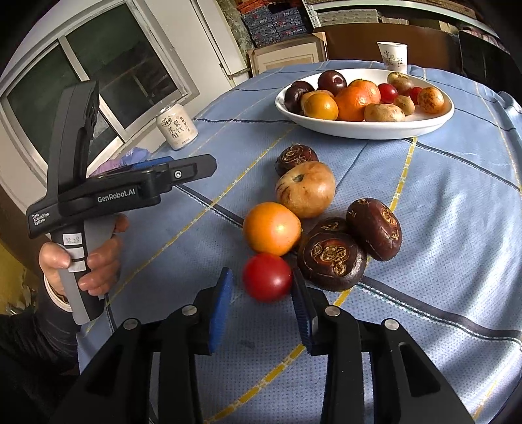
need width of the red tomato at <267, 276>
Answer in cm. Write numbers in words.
three centimetres
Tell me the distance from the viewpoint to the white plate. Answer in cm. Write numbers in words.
twelve centimetres
